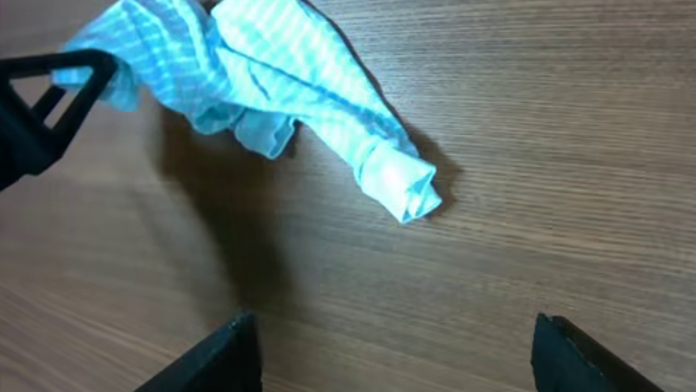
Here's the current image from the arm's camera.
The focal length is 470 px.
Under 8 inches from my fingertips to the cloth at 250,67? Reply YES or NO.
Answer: NO.
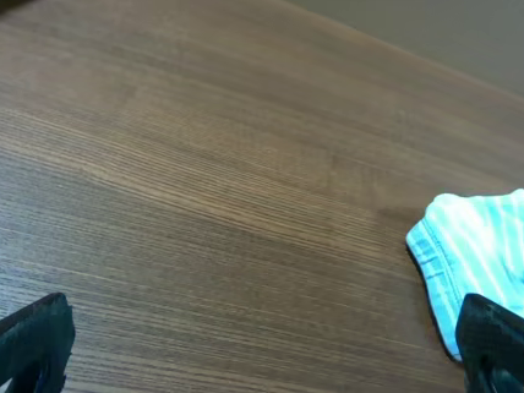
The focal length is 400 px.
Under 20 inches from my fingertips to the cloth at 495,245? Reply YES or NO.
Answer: YES.
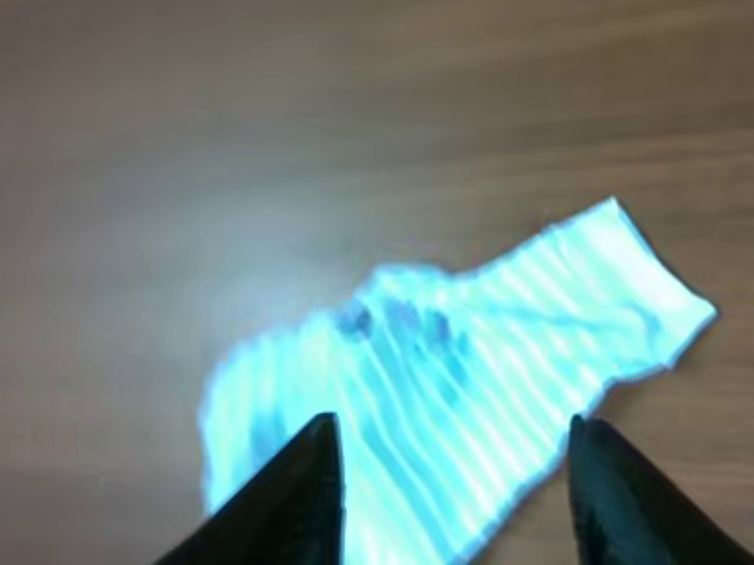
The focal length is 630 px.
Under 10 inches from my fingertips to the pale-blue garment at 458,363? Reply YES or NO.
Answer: YES.
